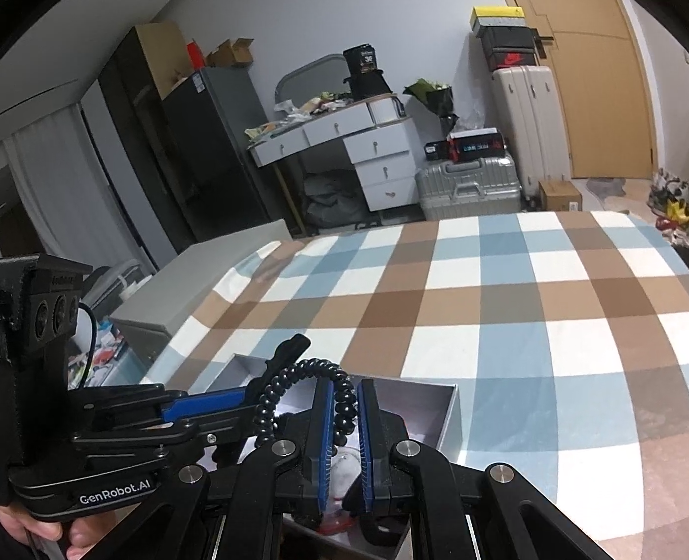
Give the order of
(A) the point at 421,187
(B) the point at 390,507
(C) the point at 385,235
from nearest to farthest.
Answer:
(B) the point at 390,507 < (C) the point at 385,235 < (A) the point at 421,187

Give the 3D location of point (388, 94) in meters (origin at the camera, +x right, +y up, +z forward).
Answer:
(0.230, 0.993, 1.396)

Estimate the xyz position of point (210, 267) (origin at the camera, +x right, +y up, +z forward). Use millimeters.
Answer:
(-264, 28, 561)

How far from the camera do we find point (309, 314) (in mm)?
375

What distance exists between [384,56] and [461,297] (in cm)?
192.3

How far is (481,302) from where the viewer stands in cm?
28.3

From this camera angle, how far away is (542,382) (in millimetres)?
182

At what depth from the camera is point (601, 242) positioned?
0.28m

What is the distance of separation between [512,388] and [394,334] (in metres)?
0.13

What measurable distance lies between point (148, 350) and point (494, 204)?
4.460ft

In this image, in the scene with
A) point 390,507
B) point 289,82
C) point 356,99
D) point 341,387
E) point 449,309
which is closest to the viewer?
point 390,507

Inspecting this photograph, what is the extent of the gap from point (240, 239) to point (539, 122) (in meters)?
1.39

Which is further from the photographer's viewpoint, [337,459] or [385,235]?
[385,235]

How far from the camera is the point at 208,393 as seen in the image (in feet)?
0.51

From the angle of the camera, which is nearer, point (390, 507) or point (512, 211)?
point (390, 507)

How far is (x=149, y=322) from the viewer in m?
0.45

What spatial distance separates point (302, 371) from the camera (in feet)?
0.45

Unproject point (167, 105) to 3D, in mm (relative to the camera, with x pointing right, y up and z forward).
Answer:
(-1260, 1295, 1662)

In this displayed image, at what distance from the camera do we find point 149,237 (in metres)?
2.65

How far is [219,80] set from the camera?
160.5cm

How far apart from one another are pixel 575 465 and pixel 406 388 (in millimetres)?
126

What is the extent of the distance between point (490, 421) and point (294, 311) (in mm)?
282
